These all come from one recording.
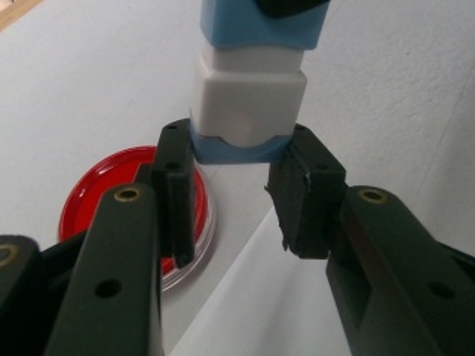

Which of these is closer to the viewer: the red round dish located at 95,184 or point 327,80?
the red round dish located at 95,184
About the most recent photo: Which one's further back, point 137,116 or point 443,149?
point 137,116
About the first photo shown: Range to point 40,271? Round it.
~2 in
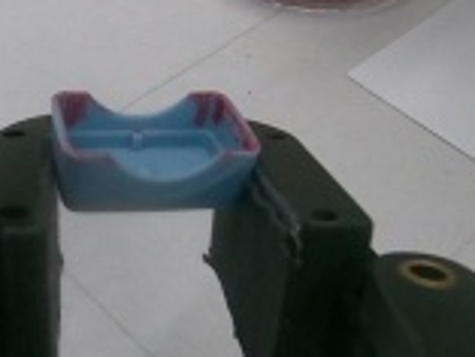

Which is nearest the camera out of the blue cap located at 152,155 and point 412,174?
the blue cap located at 152,155
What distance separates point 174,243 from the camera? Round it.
~6 in
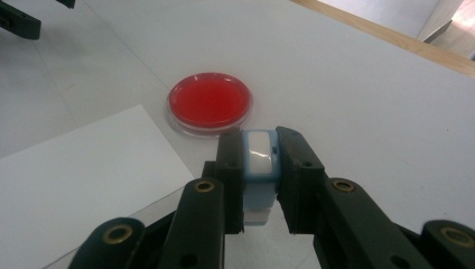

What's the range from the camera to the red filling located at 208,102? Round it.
~9 in
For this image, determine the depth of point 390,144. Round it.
~8 in
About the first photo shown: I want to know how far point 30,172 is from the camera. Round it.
~8 in
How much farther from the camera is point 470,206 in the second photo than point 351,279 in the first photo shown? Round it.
4 in
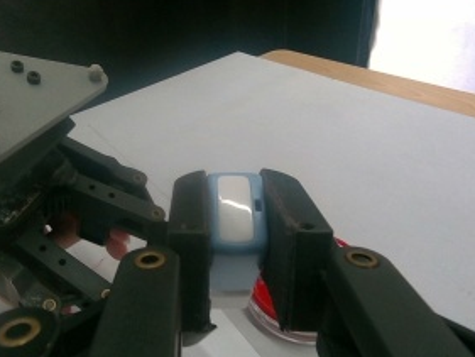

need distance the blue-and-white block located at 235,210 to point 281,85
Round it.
~17 in
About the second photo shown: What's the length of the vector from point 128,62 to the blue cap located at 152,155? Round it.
~5 in
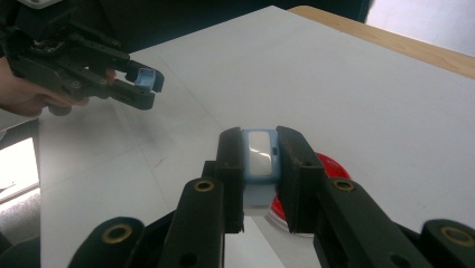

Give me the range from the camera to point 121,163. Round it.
~11 in
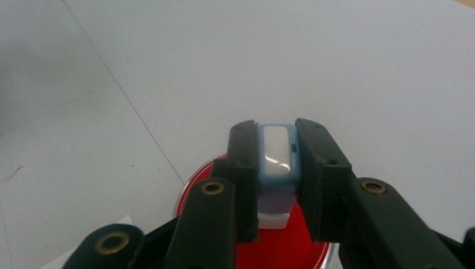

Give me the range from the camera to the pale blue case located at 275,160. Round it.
~3 in
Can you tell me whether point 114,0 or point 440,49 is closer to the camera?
point 440,49
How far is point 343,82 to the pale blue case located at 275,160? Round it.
~6 in
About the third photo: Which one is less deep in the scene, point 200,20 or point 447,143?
point 447,143
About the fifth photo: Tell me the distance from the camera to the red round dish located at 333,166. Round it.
~9 in
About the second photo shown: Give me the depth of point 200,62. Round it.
~8 in
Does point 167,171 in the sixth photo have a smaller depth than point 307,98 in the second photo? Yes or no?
yes
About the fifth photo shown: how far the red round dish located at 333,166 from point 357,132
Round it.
~3 in
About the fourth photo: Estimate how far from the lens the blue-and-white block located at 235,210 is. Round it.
~4 in
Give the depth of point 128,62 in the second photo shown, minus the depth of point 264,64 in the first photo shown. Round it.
5 in
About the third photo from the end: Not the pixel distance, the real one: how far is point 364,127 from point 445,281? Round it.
~8 in
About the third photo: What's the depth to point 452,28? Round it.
~71 in
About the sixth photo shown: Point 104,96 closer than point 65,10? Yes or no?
yes
